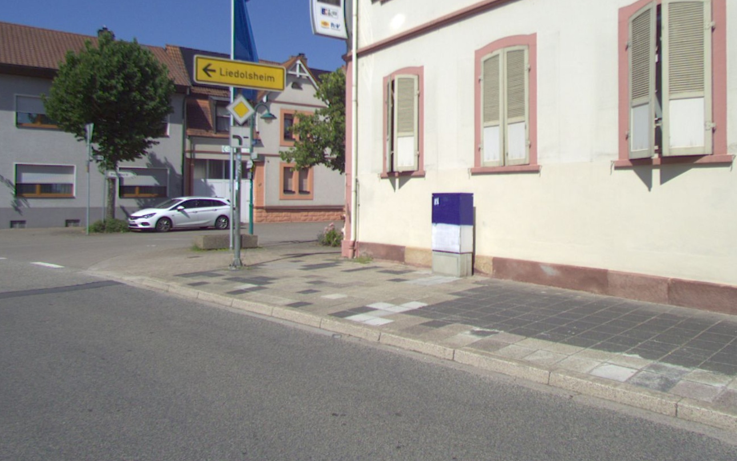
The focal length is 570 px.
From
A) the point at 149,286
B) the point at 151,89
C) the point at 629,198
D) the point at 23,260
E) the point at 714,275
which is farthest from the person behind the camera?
the point at 151,89

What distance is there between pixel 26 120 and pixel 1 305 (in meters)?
22.0

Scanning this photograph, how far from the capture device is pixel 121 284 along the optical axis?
10.8m

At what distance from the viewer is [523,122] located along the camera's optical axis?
28.2 ft

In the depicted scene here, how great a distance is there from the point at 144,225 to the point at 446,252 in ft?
60.7

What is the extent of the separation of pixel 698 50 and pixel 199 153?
1093 inches

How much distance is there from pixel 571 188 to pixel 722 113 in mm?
2262

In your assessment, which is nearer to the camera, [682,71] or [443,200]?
[682,71]

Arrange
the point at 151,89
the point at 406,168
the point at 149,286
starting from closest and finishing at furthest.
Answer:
the point at 149,286 < the point at 406,168 < the point at 151,89

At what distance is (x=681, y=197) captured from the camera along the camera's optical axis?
21.5ft

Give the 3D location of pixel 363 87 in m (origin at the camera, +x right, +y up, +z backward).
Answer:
(-0.10, 3.09, -12.56)

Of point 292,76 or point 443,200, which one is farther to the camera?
point 292,76

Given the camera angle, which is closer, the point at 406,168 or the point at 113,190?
the point at 406,168

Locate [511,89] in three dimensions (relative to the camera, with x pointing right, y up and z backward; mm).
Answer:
(2286, 2196, -8818)

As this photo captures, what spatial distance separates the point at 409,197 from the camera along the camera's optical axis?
11179mm

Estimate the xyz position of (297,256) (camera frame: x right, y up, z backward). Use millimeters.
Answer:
(-1682, -582, -14102)

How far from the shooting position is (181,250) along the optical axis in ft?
55.9

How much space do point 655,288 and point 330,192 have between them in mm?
28878

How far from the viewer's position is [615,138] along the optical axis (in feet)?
23.9

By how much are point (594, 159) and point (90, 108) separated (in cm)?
2206

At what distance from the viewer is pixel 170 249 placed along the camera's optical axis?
58.4 ft

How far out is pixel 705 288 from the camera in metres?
6.34

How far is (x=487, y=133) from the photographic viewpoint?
932 cm
